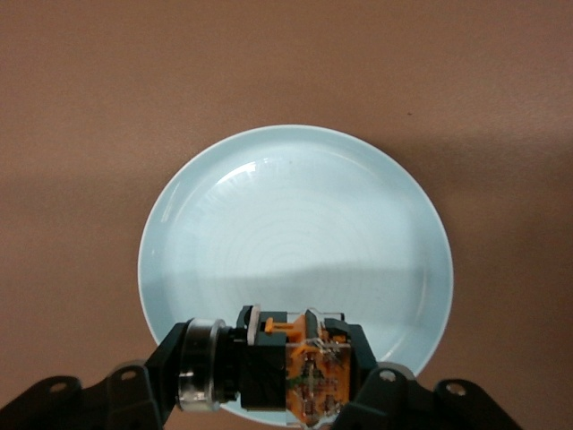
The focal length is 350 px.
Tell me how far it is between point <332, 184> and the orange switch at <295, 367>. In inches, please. approx. 4.4 in
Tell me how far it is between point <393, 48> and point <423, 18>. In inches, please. approx. 0.9 in
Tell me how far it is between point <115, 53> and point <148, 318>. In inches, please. approx. 6.4 in
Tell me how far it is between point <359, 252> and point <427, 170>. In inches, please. approx. 2.5 in
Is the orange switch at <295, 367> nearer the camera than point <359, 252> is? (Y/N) Y
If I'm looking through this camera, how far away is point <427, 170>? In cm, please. approx. 20.6 cm
